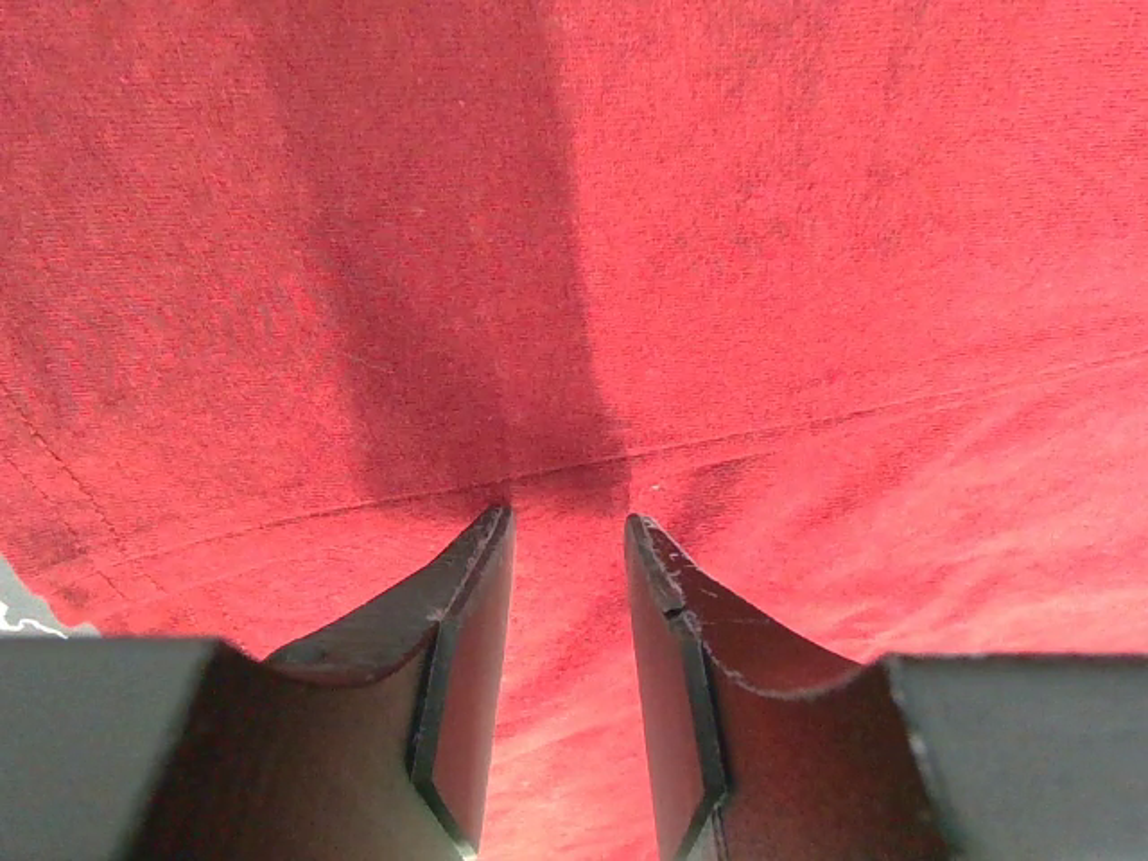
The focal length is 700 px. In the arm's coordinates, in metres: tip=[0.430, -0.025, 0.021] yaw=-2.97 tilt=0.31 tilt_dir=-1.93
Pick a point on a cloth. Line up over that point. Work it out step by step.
Cloth: pixel (779, 278)
Where the gripper would land: (563, 506)
Offset right in the image ~ 0.039 m
Offset up in the image ~ 0.052 m
Image right, in the arm's axes = (cos(yaw), sin(yaw)) = (cos(-2.97), sin(-2.97)) = (-0.985, -0.171)
Image up, in the arm's axes = (-sin(yaw), cos(yaw)) = (0.171, -0.985)
Move = offset right * image right + offset up * image up = 0.039 * (-0.985, -0.171) + 0.052 * (0.171, -0.985) = (-0.030, -0.058) m
Target = tip + move = (0.430, -0.025) + (-0.030, -0.058) = (0.400, -0.083) m
Distance to move = sqrt((-0.030)**2 + (-0.058)**2) = 0.065 m
Already lined up (within 0.02 m)? 0.065 >= 0.02, so no
